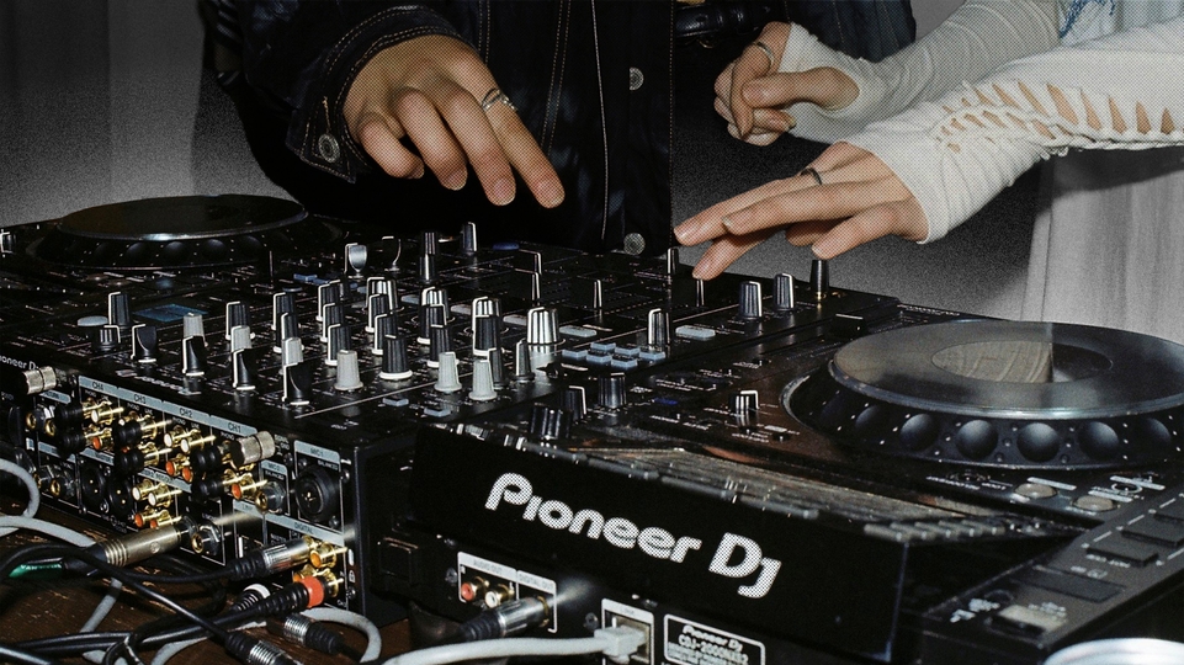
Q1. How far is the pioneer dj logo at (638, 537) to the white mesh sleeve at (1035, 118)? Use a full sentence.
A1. The direct distance between the pioneer dj logo at (638, 537) and the white mesh sleeve at (1035, 118) works out to 0.56 m.

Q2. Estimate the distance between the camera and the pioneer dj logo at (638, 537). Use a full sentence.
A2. Judging by eye, the pioneer dj logo at (638, 537) is 1.22 m from the camera.

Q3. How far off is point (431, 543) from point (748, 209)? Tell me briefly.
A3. As the crow flies, point (748, 209) to point (431, 543) is 0.35 m.

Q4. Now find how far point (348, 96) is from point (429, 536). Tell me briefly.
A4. The straight-line distance between point (429, 536) and point (348, 96) is 0.61 m.

